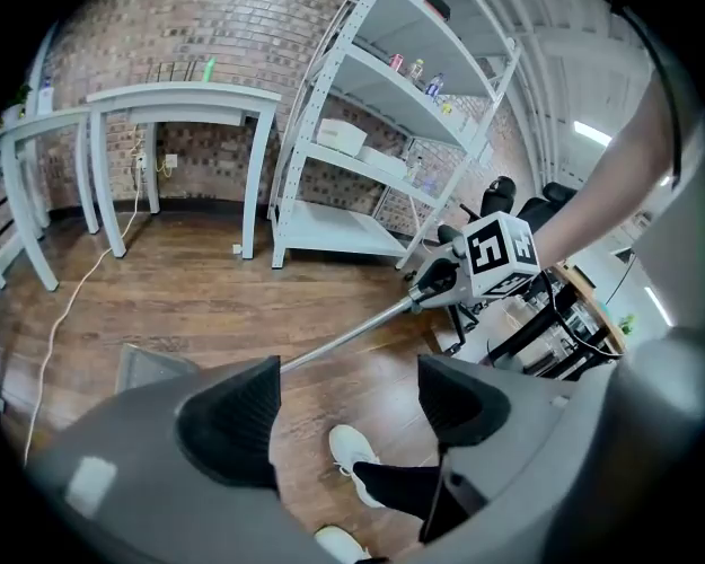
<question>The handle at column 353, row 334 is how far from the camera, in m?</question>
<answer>0.308 m</answer>
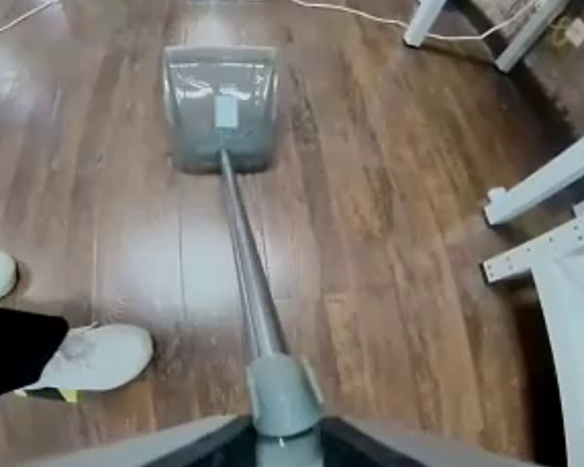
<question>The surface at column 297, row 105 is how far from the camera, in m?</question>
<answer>0.781 m</answer>
